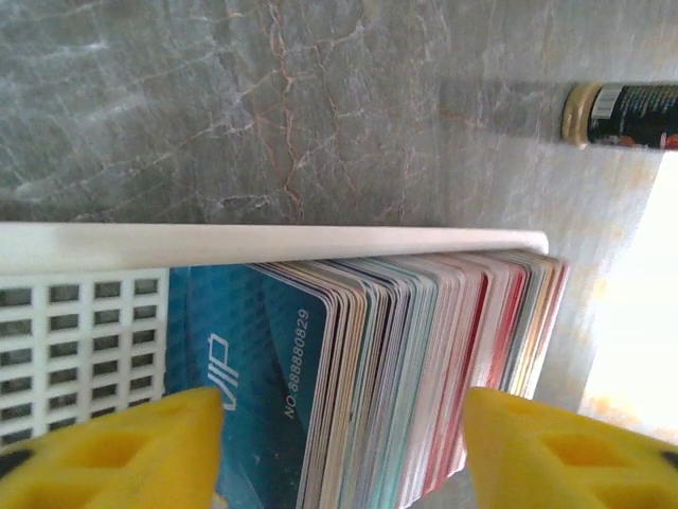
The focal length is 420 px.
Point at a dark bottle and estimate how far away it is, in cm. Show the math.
Location: (625, 115)
Endpoints: (619, 83), (619, 146)
Size in the image = 146 - 83 = 63 px
True size ~ 3.5 cm
Depth = focal length * true size / size in the image = 420 * 3.5 / 63 = 23.3 cm
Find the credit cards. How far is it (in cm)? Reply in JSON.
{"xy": [424, 350], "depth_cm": 11.4}
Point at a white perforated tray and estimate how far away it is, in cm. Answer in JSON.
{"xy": [85, 318], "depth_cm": 10.4}
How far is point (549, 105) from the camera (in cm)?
23.9
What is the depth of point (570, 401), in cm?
49.9
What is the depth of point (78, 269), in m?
0.066
